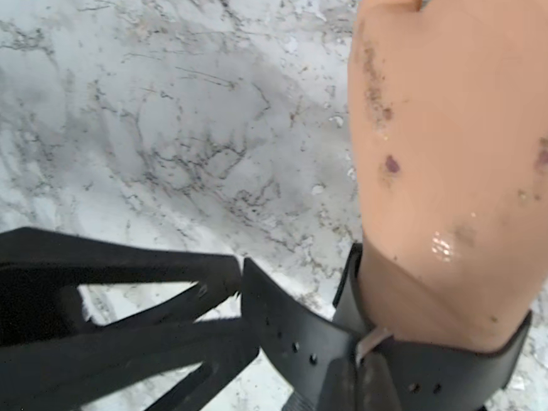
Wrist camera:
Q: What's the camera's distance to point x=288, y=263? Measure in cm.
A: 22.1
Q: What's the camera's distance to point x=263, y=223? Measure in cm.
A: 23.0
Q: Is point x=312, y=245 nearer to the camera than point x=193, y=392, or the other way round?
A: point x=193, y=392
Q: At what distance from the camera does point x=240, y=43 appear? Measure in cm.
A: 22.7
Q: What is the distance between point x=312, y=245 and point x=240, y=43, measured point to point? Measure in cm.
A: 10.8
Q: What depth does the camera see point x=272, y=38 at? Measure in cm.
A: 21.3
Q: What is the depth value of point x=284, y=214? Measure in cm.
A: 22.0
